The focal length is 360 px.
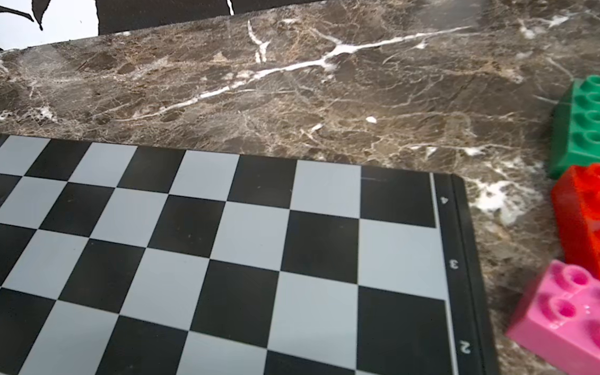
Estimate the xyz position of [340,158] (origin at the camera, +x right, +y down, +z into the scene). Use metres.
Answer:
(0.023, -0.017, 0.238)

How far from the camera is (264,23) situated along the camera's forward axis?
1.141ft

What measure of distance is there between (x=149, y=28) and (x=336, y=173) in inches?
10.85

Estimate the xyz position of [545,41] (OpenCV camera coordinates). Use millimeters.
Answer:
(176, -101, 322)

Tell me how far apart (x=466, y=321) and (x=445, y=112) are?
15.7 centimetres

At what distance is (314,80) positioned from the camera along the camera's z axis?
0.290m

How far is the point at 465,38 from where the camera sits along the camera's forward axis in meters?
0.325

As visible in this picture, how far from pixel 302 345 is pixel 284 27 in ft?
0.935

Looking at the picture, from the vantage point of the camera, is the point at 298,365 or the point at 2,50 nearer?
the point at 298,365

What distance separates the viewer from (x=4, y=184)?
175 millimetres

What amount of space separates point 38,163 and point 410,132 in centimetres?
23.4

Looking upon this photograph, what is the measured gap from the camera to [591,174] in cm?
20.9

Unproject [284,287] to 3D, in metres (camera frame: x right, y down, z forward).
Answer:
(-0.007, 0.039, 0.148)

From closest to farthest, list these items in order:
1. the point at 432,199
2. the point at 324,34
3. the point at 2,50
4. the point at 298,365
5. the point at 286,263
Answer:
the point at 298,365 → the point at 286,263 → the point at 432,199 → the point at 324,34 → the point at 2,50

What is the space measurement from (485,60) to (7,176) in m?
0.337

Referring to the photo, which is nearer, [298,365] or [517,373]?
[298,365]

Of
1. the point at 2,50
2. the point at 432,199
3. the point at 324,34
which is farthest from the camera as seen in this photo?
the point at 2,50

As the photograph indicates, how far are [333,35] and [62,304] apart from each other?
290 millimetres

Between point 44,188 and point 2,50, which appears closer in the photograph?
point 44,188

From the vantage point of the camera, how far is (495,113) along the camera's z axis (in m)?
0.268

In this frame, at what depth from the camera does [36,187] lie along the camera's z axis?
0.175m

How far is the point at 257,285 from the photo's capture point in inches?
5.81

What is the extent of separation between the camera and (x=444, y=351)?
0.138m
